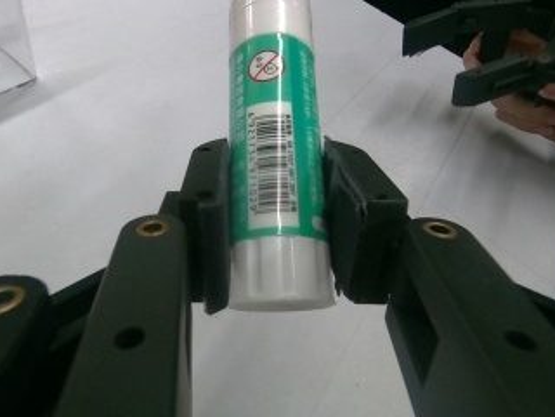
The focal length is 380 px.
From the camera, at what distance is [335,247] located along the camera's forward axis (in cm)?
8.9

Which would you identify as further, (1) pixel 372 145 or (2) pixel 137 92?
(1) pixel 372 145

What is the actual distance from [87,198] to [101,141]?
43 millimetres

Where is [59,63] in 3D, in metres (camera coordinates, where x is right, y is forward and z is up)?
(-0.148, 0.244, 0.098)

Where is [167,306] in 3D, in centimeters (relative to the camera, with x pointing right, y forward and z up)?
(-1.6, 5.4, -1.4)

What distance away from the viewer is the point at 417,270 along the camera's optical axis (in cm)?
6.9

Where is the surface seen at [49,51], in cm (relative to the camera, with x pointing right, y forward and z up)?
(-15.8, 24.8, 10.9)

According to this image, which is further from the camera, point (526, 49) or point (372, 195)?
point (526, 49)

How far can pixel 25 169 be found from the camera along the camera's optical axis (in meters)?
0.19

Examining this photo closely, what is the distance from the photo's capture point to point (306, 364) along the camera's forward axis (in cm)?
18.4

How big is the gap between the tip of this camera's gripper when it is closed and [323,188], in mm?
20

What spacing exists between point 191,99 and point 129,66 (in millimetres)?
52

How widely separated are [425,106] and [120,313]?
0.37 m

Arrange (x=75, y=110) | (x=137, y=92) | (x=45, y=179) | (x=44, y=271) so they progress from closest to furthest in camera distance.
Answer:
(x=44, y=271), (x=45, y=179), (x=75, y=110), (x=137, y=92)

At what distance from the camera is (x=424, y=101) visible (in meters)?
0.37

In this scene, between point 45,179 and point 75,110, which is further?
point 75,110

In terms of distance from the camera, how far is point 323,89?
32.5 cm

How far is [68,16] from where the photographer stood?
275mm

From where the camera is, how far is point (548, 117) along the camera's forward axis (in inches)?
12.00

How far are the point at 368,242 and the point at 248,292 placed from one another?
0.090 feet

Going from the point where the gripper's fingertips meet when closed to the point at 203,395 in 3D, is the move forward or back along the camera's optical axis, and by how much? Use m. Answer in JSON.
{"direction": "forward", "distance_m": 0.053}

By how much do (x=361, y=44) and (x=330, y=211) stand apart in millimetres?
356

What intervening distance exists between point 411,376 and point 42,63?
278 millimetres

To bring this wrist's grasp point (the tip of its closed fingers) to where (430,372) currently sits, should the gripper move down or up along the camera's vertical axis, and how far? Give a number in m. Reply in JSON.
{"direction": "down", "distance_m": 0.031}

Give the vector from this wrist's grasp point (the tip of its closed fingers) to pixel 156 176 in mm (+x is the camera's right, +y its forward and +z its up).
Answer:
(-68, 110, 14)

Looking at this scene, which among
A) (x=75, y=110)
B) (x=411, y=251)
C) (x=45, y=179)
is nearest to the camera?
(x=411, y=251)

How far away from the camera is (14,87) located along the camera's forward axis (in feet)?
0.72
